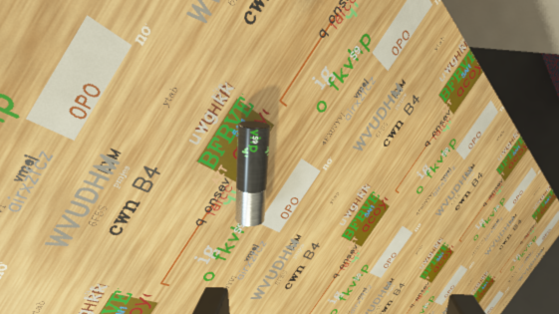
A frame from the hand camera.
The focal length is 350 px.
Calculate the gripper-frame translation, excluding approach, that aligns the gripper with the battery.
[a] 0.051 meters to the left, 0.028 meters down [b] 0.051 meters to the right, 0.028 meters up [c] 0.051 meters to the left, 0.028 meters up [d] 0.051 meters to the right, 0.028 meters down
c
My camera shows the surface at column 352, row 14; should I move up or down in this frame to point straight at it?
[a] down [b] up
b
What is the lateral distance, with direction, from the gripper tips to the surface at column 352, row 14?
0.015 meters to the right.
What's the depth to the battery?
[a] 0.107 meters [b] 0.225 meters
b
